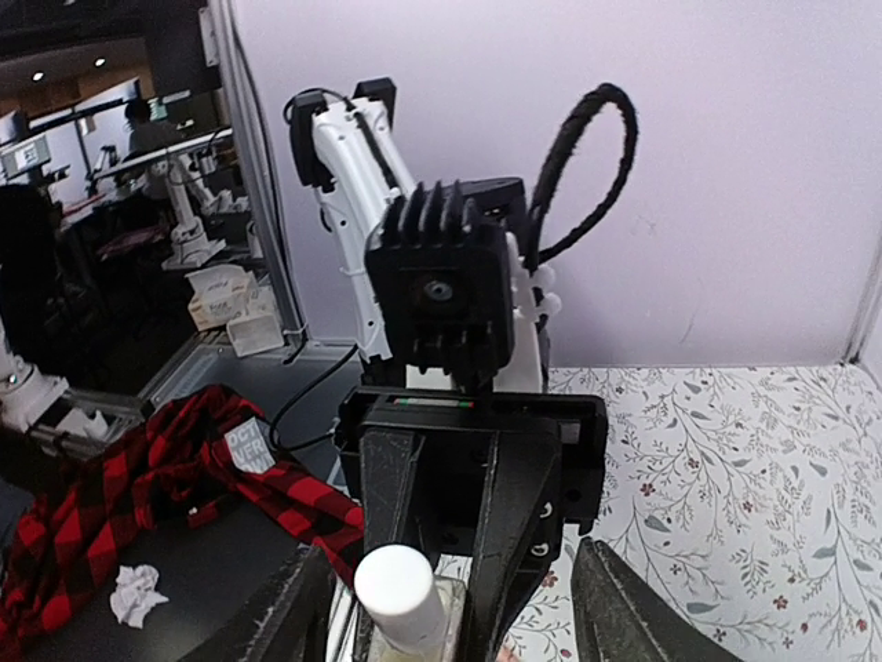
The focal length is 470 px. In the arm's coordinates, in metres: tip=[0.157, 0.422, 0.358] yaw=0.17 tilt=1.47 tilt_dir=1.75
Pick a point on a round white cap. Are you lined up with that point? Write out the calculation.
Round white cap: at (396, 592)
Spot straight below the gripper: (457, 609)
Offset right in the image ≈ -0.010 m
Offset up in the image ≈ -0.010 m, after correcting for the viewing angle (in raw pixels, the point is above the landing spot)
Image right, in the arm's axes = (cos(yaw), sin(yaw)) = (cos(0.17), sin(0.17)) = (0.986, 0.169)
Image up, in the arm's axes = (-sin(yaw), cos(yaw)) = (-0.169, 0.986)
Move = offset right · image right + offset up · image up = -0.010 · (0.986, 0.169) + (-0.010) · (-0.169, 0.986) = (-0.008, -0.012) m
New position = tip + move = (0.157, 0.422) + (-0.008, -0.012) = (0.149, 0.410) m
Distance to move = √((-0.008)² + (-0.012)²) = 0.014 m
Lined up (within 0.02 m)? 0.014 < 0.02, so yes
